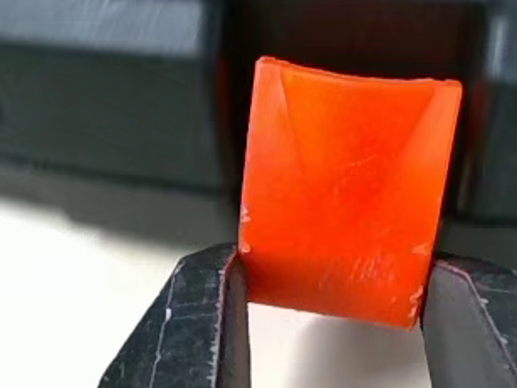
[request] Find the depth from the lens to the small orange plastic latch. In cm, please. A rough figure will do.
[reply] About 10 centimetres.
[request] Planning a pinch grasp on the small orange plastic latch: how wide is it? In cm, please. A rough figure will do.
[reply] 3 centimetres or so.
